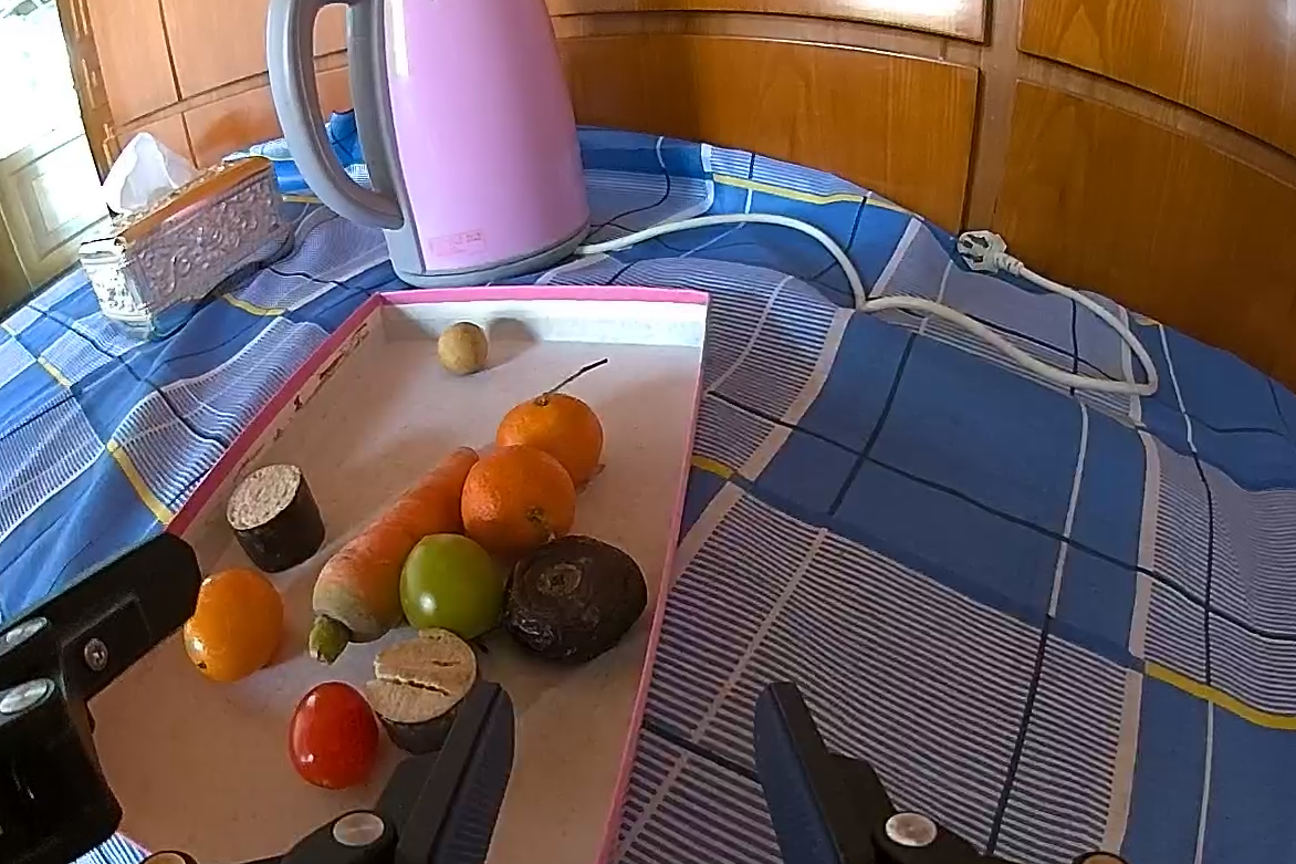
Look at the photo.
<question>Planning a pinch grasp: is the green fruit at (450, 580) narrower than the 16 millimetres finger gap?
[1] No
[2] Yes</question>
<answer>[1] No</answer>
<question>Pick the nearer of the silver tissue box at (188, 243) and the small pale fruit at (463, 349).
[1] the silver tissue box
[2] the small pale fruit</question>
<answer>[2] the small pale fruit</answer>
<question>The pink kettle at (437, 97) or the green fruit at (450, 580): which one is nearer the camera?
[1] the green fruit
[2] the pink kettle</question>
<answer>[1] the green fruit</answer>
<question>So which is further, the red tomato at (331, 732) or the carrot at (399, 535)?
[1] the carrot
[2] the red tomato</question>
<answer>[1] the carrot</answer>
